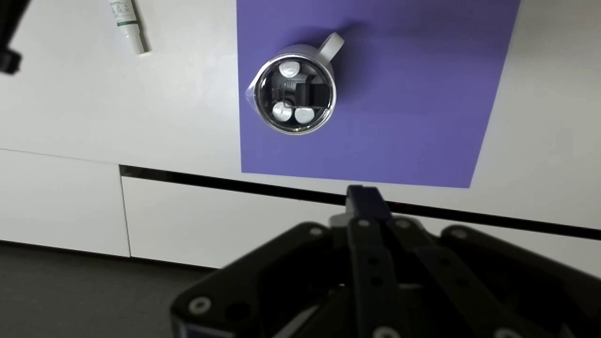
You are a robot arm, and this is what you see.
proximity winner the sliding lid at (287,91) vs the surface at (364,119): sliding lid at (287,91)
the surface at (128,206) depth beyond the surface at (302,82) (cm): 19.3
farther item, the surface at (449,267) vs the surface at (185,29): surface at (185,29)
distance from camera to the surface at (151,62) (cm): 44.6
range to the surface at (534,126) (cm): 45.0
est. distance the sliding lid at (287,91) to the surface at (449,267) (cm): 29.4
